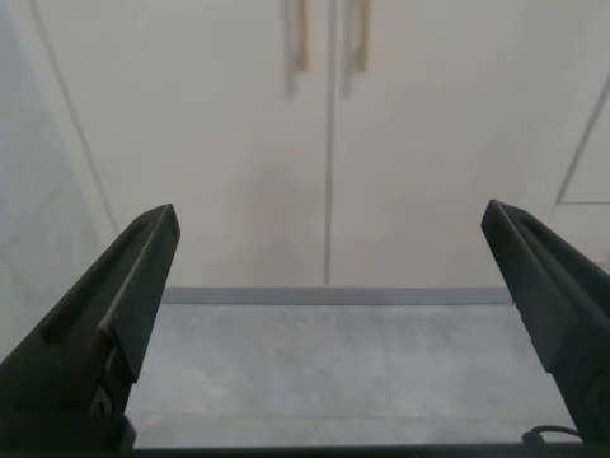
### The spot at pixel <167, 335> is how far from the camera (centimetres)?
89.0 cm

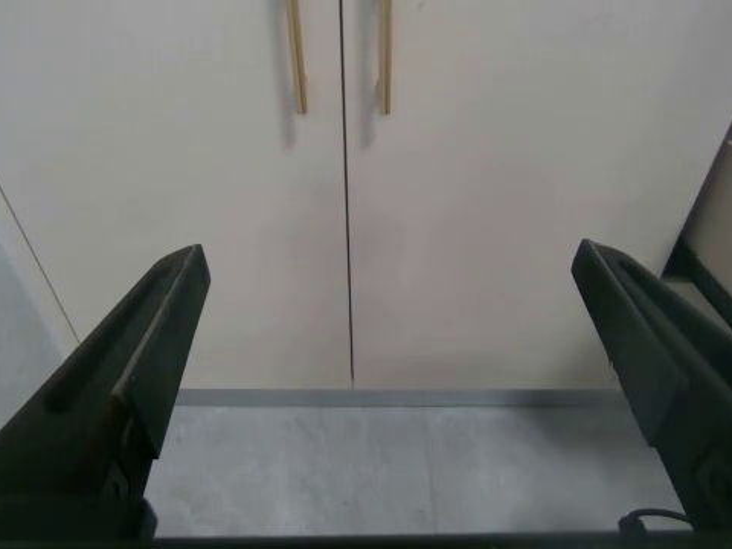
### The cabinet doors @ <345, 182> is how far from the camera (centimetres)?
55.6 cm

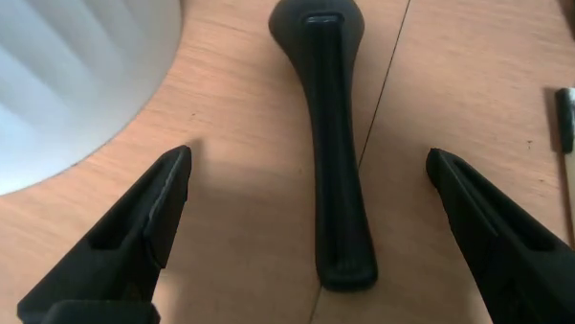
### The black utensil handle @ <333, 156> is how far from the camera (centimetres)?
13.4 cm

